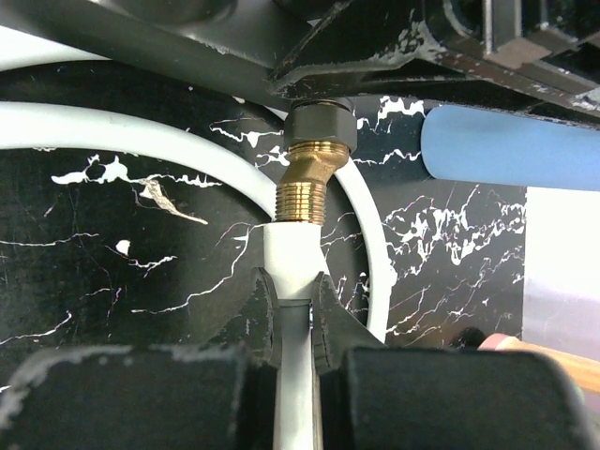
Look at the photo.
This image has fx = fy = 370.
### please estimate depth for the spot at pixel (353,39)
85 mm

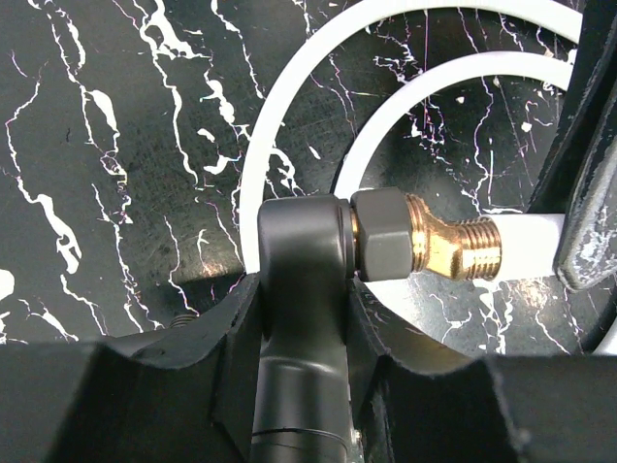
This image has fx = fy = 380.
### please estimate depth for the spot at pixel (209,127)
238 mm

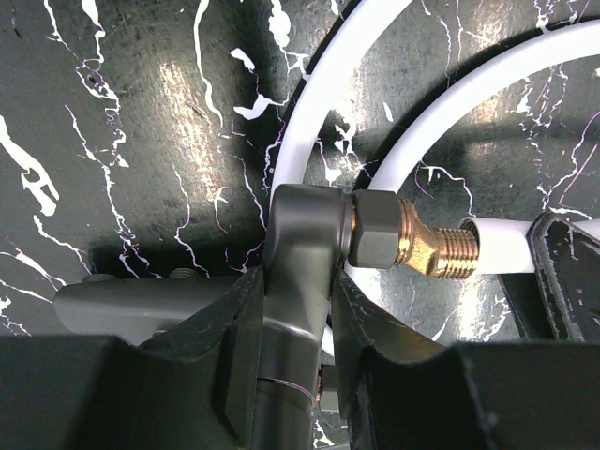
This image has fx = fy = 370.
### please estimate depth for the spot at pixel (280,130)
170 mm

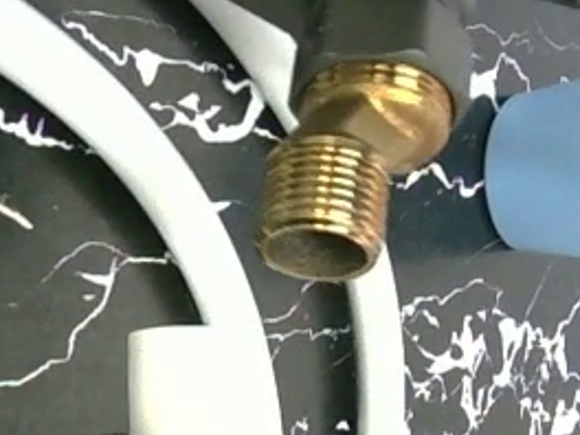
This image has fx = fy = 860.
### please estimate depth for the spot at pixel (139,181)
190 mm

